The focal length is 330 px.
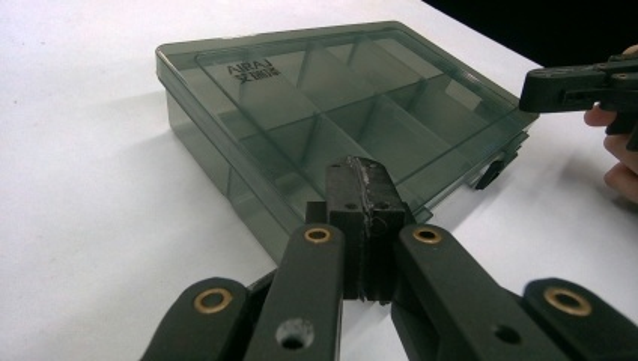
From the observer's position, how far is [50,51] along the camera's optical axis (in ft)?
0.662

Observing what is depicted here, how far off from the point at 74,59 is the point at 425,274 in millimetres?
242

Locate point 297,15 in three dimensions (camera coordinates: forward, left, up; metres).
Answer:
(0.343, 0.023, 0.174)

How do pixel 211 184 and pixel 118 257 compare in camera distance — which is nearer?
pixel 118 257

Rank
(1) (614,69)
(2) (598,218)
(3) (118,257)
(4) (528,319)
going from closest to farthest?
(4) (528,319) < (3) (118,257) < (1) (614,69) < (2) (598,218)

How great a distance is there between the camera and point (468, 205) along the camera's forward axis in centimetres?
20.5

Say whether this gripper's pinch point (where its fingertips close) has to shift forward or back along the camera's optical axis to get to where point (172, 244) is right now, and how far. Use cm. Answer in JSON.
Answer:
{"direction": "forward", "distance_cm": 2.5}

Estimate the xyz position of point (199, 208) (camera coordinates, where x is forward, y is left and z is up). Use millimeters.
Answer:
(153, 56, -13)

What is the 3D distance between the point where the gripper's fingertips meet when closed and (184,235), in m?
0.076

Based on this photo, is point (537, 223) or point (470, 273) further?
point (537, 223)

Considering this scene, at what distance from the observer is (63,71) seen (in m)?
0.193

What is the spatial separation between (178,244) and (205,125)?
52 millimetres

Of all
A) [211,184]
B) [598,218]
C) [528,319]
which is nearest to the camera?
[528,319]

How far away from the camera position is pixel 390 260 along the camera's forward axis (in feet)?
0.264

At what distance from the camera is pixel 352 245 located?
8.0 cm

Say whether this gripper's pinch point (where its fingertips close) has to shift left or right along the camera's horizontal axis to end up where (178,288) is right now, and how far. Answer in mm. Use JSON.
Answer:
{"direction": "left", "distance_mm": 64}

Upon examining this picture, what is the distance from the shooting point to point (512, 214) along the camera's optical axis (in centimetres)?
21.1

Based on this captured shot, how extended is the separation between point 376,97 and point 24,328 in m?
0.178

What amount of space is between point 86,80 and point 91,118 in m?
0.036

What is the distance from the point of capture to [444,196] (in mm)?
151

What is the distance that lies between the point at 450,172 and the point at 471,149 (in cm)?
2.9

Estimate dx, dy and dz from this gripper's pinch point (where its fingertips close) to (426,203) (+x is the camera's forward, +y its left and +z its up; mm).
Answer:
(13, -32, -2)

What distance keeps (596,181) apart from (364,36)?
0.738 ft

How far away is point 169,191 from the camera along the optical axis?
15.5 cm

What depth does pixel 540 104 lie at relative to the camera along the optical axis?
203 mm

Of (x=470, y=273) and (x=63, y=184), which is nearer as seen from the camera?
(x=470, y=273)

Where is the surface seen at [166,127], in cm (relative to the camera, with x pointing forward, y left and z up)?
(18.3, 8.6, 3.0)
